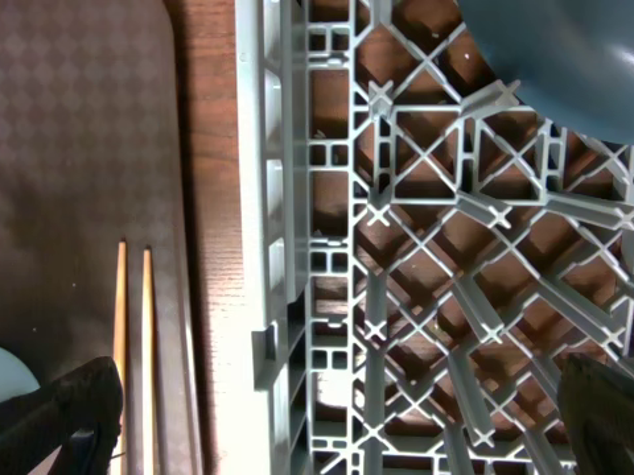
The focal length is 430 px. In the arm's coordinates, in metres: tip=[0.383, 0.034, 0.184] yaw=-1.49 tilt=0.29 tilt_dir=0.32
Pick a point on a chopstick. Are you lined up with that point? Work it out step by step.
Chopstick: pixel (145, 256)
Spot straight below the gripper: (366, 246)
Error right in the image ~ -0.152 m
Error up in the image ~ -0.009 m
Image right, in the arm's axes = (cos(yaw), sin(yaw)) = (cos(-1.49), sin(-1.49)) = (0.081, -0.997)
Image up, in the arm's axes = (-sin(yaw), cos(yaw)) = (0.997, 0.081)
Move = error right * image right + error up * image up = -0.152 * (0.081, -0.997) + (-0.009) * (0.997, 0.081) = (-0.021, 0.151) m
New position = tip + move = (0.383, 0.034) + (-0.021, 0.151) = (0.362, 0.185) m
Distance to move = sqrt((-0.021)**2 + 0.151**2) = 0.152 m
Lined up (within 0.02 m)? 0.152 >= 0.02, so no
